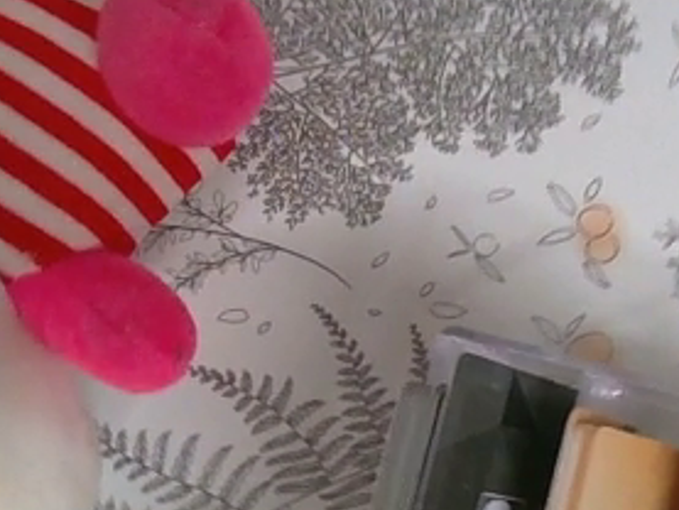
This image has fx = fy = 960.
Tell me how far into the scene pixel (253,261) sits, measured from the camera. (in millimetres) 278 mm
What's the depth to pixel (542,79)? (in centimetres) 27 cm
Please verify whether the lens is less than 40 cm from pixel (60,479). Yes
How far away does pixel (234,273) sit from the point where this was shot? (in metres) 0.28 m
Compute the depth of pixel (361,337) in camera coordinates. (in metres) 0.27 m
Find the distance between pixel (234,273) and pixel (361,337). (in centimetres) 4 cm
